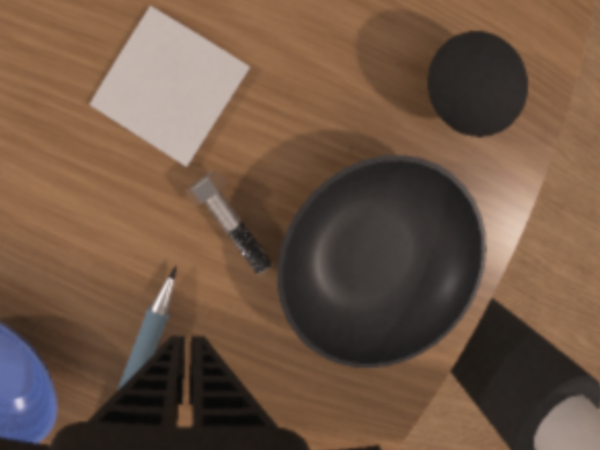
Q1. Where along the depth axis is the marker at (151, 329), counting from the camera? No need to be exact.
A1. The marker at (151, 329) appears at a camera distance of 26 centimeters.

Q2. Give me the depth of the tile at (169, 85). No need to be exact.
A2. The z-distance from the camera to the tile at (169, 85) is 24 centimeters.

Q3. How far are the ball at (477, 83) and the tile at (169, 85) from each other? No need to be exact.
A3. The segment joining the ball at (477, 83) and the tile at (169, 85) has a length of 16 centimeters.

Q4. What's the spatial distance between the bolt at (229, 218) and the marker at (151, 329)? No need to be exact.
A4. The distance from the bolt at (229, 218) to the marker at (151, 329) is 8 centimeters.

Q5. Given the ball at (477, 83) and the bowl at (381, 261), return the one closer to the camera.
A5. Between the ball at (477, 83) and the bowl at (381, 261), the one more in the foreground is the ball.

